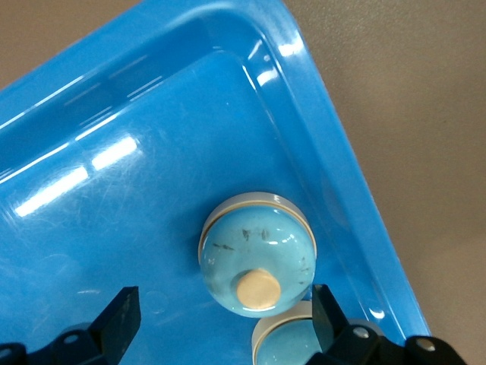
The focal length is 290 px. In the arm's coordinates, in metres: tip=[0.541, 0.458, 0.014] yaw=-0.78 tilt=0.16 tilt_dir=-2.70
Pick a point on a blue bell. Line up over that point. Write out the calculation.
Blue bell: at (257, 258)
Where the gripper would land: (225, 290)
Gap right in the picture ~ 0.018 m
Gap up in the picture ~ 0.032 m
Picture right, in the arm's axes = (cos(yaw), sin(yaw)) = (cos(-0.78), sin(-0.78)) = (0.711, -0.703)
Picture up, in the arm's axes = (-sin(yaw), cos(yaw)) = (0.703, 0.711)
Move = gap right * picture right + gap up * picture up = 0.018 * (0.711, -0.703) + 0.032 * (0.703, 0.711) = (0.035, 0.010) m
Goal = tip + move = (0.541, 0.458) + (0.035, 0.010) = (0.576, 0.468) m
Distance to move = sqrt(0.035**2 + 0.010**2) = 0.036 m
Lined up before moving (within 0.02 m)? 0.036 >= 0.02, so no
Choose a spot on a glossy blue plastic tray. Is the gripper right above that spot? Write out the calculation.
Glossy blue plastic tray: at (334, 175)
Where the gripper would land: (225, 290)
Gap right in the picture ~ 0.051 m
Gap up in the picture ~ 0.069 m
Picture right, in the arm's axes = (cos(yaw), sin(yaw)) = (cos(-0.78), sin(-0.78)) = (0.711, -0.703)
Picture up, in the arm's axes = (-sin(yaw), cos(yaw)) = (0.703, 0.711)
Move = gap right * picture right + gap up * picture up = 0.051 * (0.711, -0.703) + 0.069 * (0.703, 0.711) = (0.085, 0.013) m
Goal = tip + move = (0.541, 0.458) + (0.085, 0.013) = (0.626, 0.471) m
Distance to move = sqrt(0.085**2 + 0.013**2) = 0.086 m
Lined up (within 0.02 m)? 0.086 >= 0.02, so no
